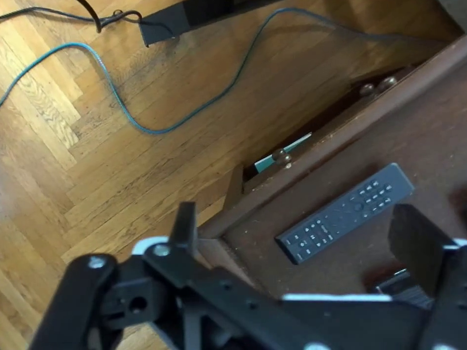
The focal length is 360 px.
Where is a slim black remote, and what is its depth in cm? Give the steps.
Location: (344, 214)
Edges: (285, 252), (405, 175)
Size in the image = √((405 - 285)² + (252 - 175)²) = 143 px
Actual size ≈ 17.6 cm
Distance = focal length · actual size / size in the image = 360 · 17.6 / 143 = 44.3 cm
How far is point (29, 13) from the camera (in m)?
1.103
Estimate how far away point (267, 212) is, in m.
0.482
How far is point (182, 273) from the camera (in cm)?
10.2
